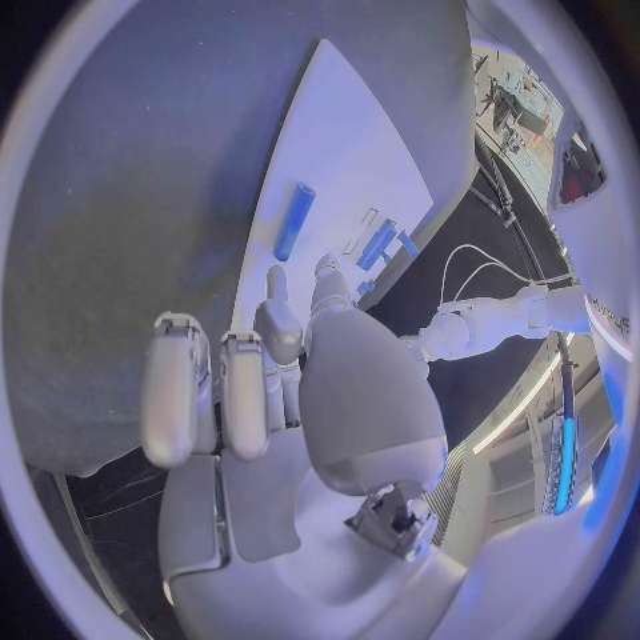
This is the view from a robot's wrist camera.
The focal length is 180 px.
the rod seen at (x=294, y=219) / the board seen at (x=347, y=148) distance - 0.06 m.
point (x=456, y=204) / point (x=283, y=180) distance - 0.77 m.
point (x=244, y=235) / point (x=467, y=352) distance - 0.46 m.
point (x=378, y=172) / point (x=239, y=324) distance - 0.19 m.
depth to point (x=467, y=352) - 0.32 m.
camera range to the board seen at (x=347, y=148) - 0.11 m.
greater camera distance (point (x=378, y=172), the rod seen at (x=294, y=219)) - Point (x=378, y=172).
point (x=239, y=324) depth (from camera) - 0.19 m.
